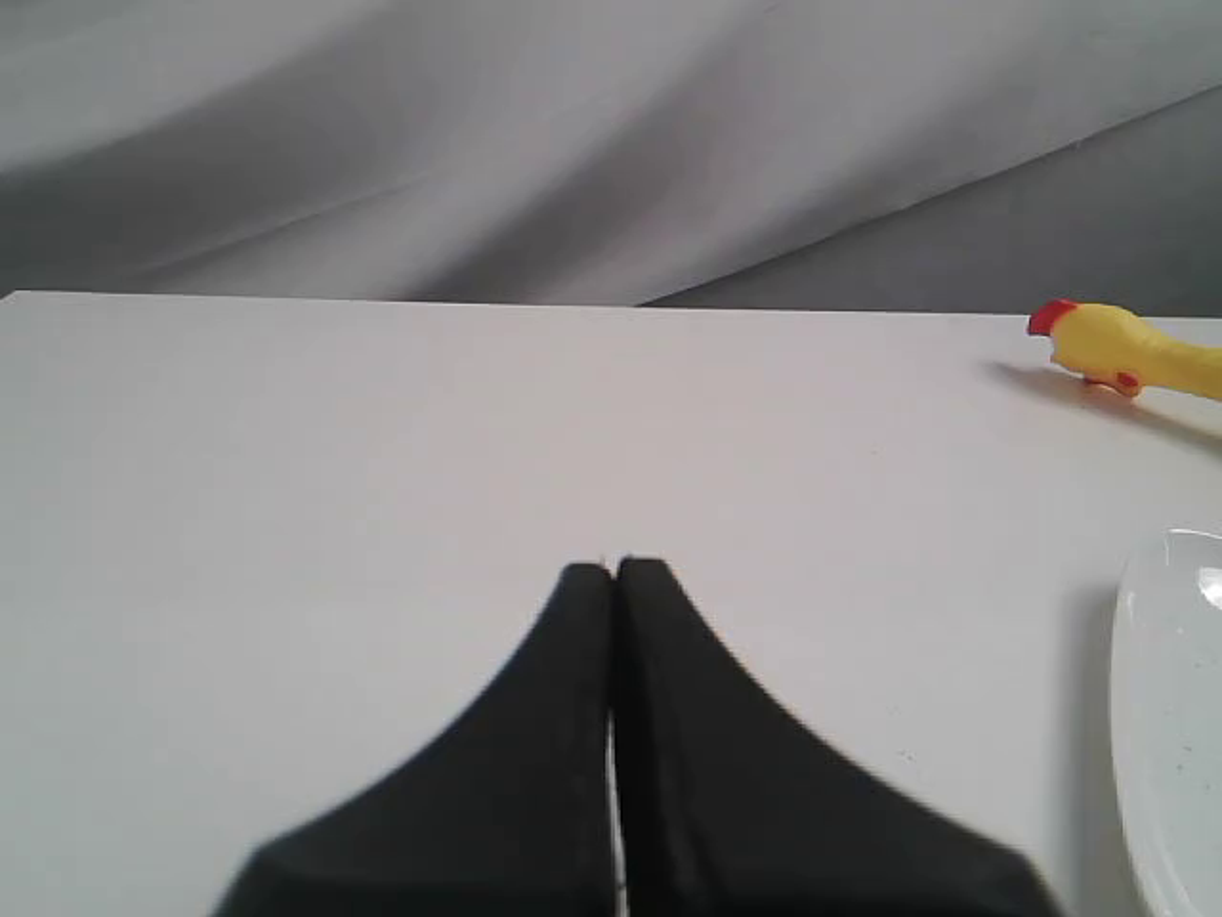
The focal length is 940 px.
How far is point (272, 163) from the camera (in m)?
0.79
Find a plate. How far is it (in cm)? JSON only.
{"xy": [1169, 606], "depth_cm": 37.7}
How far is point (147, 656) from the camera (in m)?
0.36
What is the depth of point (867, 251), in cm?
79.6
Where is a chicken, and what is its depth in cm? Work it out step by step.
Location: (1110, 344)
Opposite edges: (1114, 389), (1140, 319)
Size in pixels = sqrt((1140 - 1114)^2 + (389 - 319)^2) = 75 px
Actual size ≈ 4.0 cm
Distance from the camera = focal length * actual size / size in pixels = 940 * 4.0 / 75 = 50.1 cm
